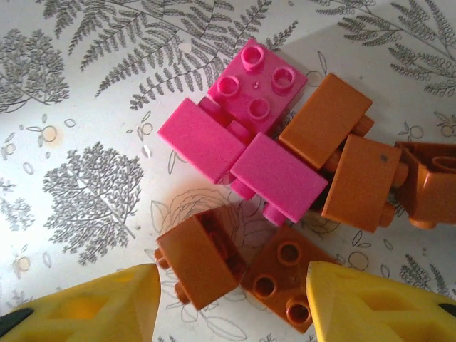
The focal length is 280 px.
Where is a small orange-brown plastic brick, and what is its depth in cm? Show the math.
Position in the image: (274, 278)
Opposite edges: (269, 308), (316, 247)
Apparent size = sqrt((316 - 269)^2 + (308 - 247)^2) = 77 px
Actual size ≈ 3.0 cm
Depth = focal length * actual size / apparent size = 280 * 3.0 / 77 = 10.9 cm
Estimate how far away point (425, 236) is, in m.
0.122
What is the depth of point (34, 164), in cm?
15.3
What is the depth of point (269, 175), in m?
0.102
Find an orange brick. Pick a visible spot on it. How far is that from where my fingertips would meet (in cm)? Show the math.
Where the fingertips would meet: at (233, 276), depth ≈ 9.3 cm
Orange brick: at (333, 113), depth ≈ 10.1 cm
Ahead = object depth - fingertip depth = 10.1 - 9.3 = 0.8 cm
Right of the fingertips ≈ 3.6 cm
Down from the fingertips ≈ -5.6 cm
Straight-line distance = sqrt(ahead^2 + right^2 + down^2) = sqrt(0.8^2 + 3.6^2 + (-5.6)^2) = 6.7 cm
